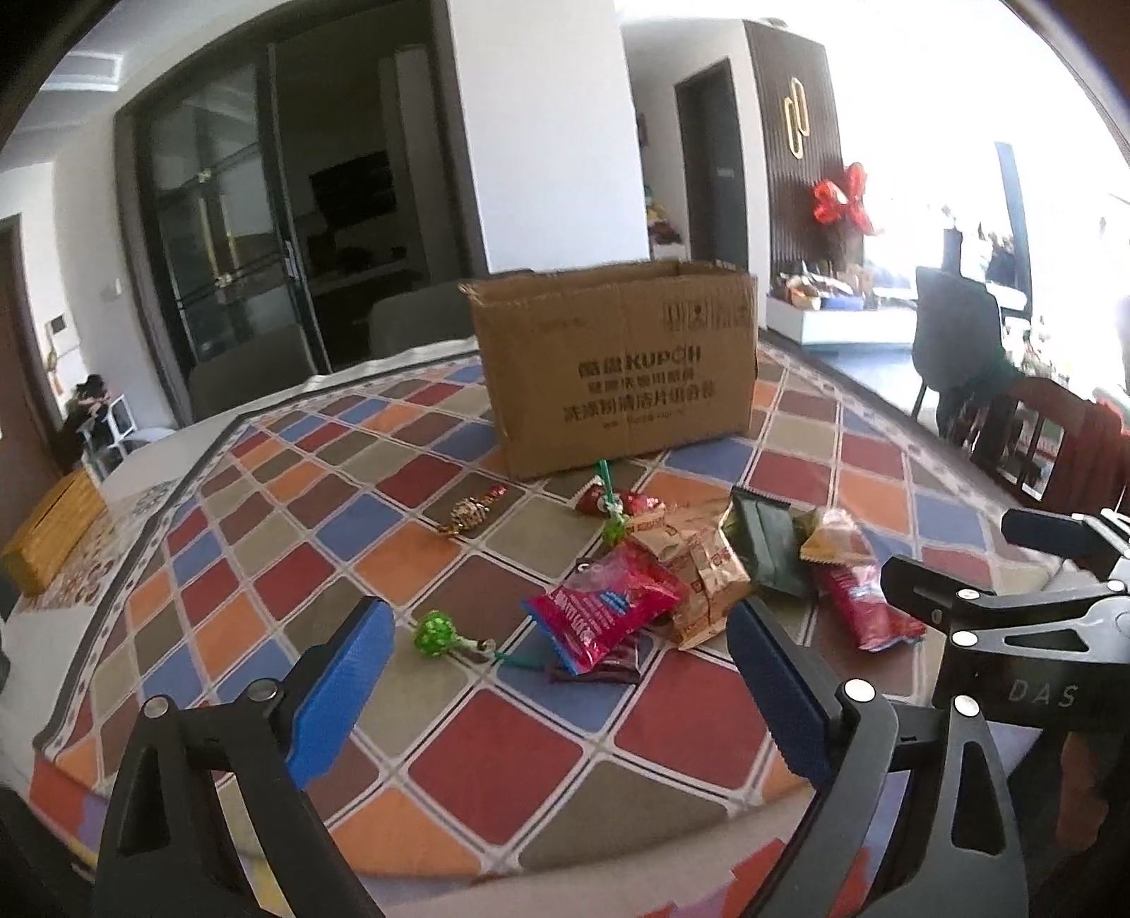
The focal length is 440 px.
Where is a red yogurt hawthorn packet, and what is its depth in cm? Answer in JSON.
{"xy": [606, 600], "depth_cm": 21.2}
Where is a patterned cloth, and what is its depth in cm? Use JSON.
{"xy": [468, 770], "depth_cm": 17.5}
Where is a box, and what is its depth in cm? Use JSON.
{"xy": [609, 361], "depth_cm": 31.8}
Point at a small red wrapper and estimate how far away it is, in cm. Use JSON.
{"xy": [876, 626], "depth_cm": 18.1}
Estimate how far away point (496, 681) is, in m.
0.218
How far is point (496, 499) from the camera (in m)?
0.356
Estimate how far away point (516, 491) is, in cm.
36.1
